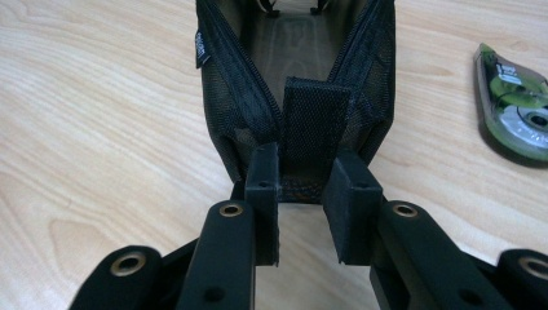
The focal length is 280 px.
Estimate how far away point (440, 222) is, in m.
0.138
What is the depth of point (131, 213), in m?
0.149
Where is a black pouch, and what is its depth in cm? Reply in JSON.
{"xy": [321, 111], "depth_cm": 7.8}
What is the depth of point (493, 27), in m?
0.234
